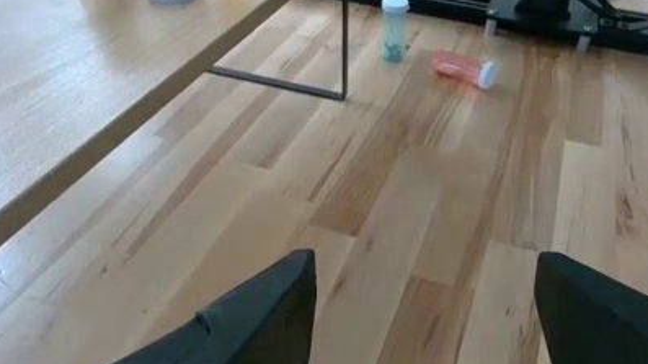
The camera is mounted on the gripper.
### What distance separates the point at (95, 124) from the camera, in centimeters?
Roughly 23.0 cm

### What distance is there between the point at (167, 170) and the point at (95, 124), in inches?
Roughly 8.1 in

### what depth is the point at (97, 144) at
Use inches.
Roughly 8.9 in

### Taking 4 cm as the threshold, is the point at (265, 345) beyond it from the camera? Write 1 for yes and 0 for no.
1

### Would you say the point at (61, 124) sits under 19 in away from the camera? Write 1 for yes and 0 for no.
1

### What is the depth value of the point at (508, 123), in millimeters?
Roughly 465 mm

